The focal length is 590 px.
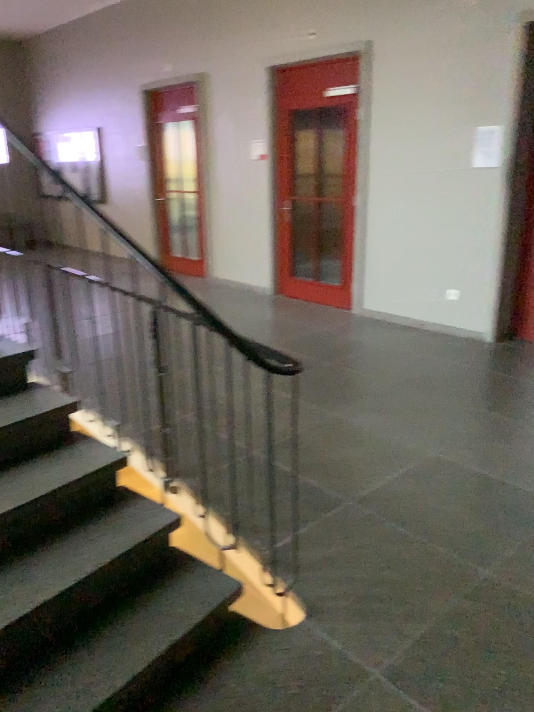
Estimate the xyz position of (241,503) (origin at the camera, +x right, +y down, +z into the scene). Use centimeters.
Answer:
(-11, 71, 269)

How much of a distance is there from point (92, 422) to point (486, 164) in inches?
144

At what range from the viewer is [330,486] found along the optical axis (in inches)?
112

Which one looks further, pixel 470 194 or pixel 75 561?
pixel 470 194

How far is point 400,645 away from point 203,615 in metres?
0.65

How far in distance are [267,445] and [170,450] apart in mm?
720

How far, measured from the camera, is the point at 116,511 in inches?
86.9

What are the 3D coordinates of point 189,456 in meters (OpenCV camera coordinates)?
(-0.40, 0.57, 3.10)

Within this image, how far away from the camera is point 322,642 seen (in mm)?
1930

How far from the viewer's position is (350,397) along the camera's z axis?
388 centimetres

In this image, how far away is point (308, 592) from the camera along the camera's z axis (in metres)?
2.16

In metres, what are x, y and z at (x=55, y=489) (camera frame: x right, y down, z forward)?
(-0.72, 0.48, 2.01)

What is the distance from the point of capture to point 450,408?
369 cm

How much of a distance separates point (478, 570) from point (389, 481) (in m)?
0.70

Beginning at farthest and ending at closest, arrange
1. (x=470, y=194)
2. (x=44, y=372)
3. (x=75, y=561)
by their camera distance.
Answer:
(x=470, y=194)
(x=44, y=372)
(x=75, y=561)

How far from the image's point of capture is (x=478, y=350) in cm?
472

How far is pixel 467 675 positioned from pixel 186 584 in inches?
36.7

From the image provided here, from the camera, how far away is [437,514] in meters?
2.61

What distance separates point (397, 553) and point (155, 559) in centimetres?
96

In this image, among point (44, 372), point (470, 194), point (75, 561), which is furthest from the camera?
point (470, 194)

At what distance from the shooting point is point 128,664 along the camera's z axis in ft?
5.58
